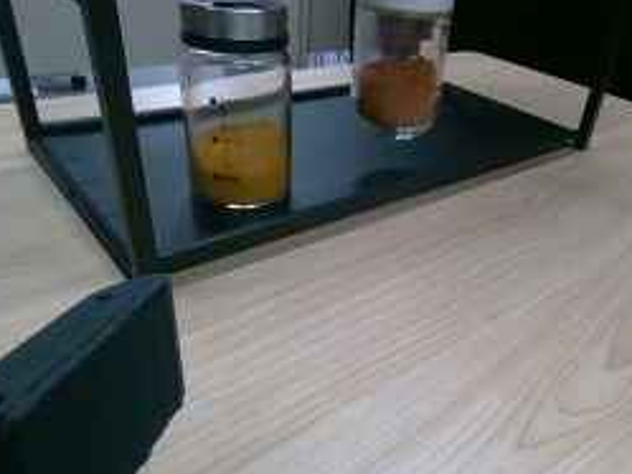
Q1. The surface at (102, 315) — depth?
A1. Estimated at 0.078 m.

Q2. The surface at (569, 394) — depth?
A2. Estimated at 0.238 m.

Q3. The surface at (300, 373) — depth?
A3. Estimated at 0.247 m.

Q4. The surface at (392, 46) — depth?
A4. Estimated at 0.388 m.

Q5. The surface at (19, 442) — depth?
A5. Estimated at 0.059 m.

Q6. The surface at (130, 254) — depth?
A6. Estimated at 0.298 m.

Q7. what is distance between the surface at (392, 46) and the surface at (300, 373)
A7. 0.248 m or so.

